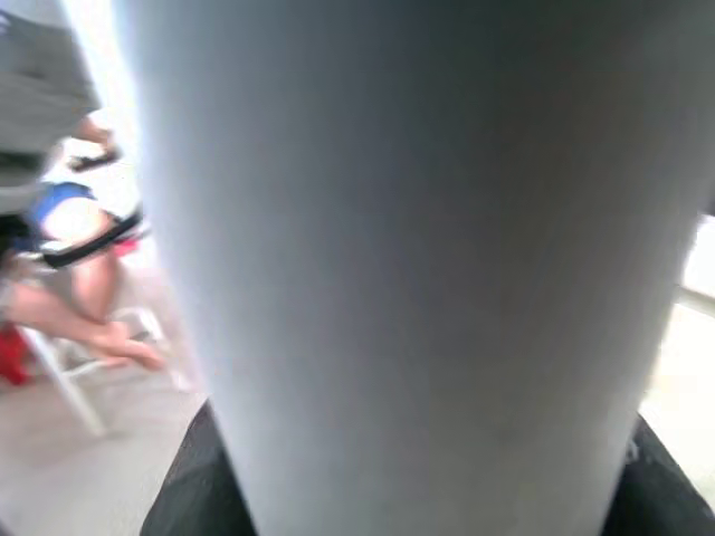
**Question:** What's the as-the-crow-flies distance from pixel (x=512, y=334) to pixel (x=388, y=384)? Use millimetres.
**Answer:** They're about 15 mm apart.

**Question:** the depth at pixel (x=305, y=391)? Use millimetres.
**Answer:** I'd say 56 mm.

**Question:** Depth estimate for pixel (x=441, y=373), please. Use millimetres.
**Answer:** Roughly 51 mm.

